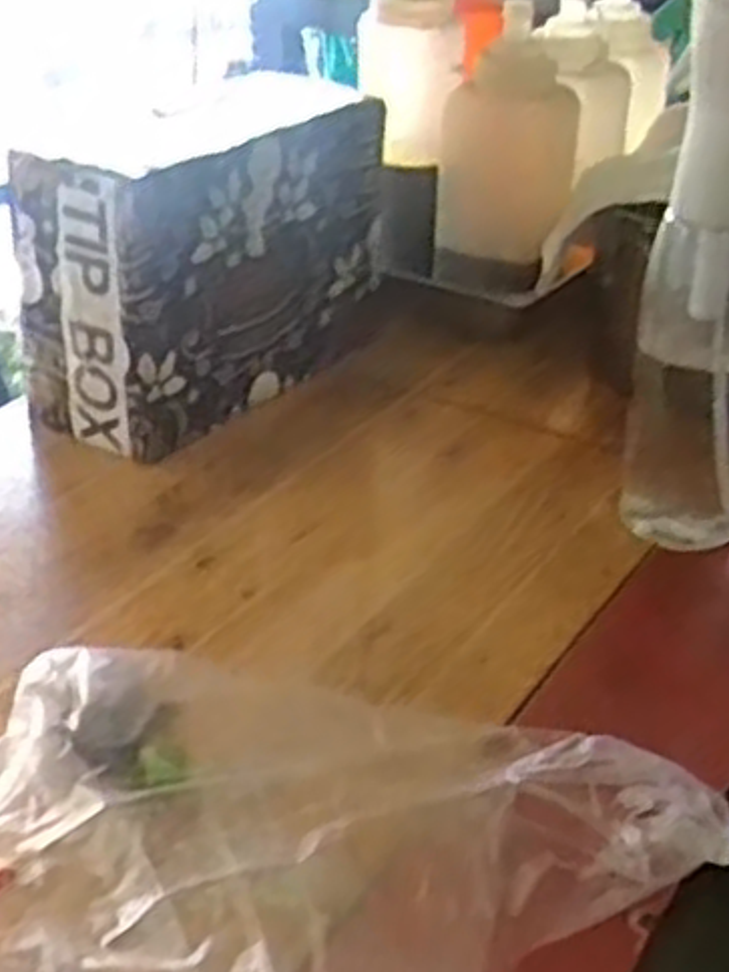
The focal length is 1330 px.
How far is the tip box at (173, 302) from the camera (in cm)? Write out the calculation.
Edges: (21, 279), (377, 279)
Real span ≈ 22.1 cm
Apparent span = 377 - 21 = 356 px
Depth = focal length × real span / apparent span = 1330 × 22.1 / 356 = 82.6 cm
